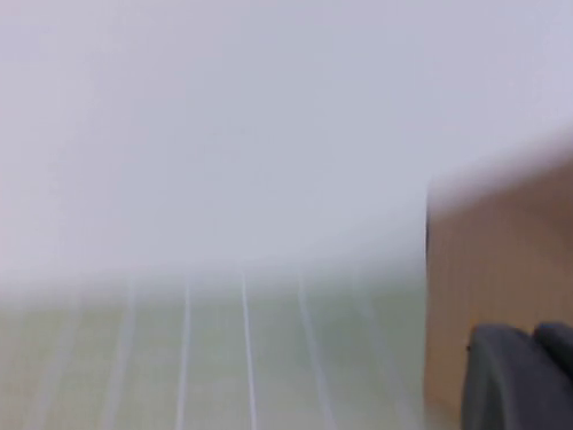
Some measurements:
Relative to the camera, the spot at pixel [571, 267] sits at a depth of three hundred forty-eight millimetres.
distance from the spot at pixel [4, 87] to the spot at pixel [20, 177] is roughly seventy-seven millimetres
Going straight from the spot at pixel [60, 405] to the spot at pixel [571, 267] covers three hundred forty-nine millimetres.
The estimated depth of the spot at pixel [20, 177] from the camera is five hundred eighty millimetres.
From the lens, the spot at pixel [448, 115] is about five hundred eighty-six millimetres away.
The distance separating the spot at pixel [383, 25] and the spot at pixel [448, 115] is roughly ninety-five millimetres.
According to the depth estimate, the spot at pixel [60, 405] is four hundred eighty-eight millimetres from the camera.
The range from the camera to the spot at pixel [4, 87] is five hundred forty-six millimetres.
